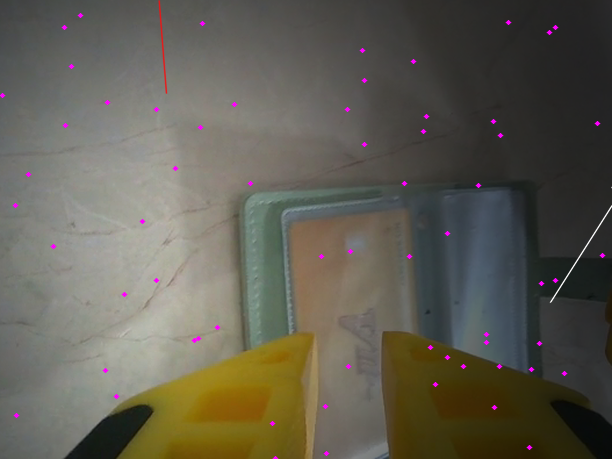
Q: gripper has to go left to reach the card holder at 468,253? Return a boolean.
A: False
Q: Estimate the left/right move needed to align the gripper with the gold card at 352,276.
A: Right 2 mm
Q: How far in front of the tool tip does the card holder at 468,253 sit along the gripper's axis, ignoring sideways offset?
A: Approx. 96 mm
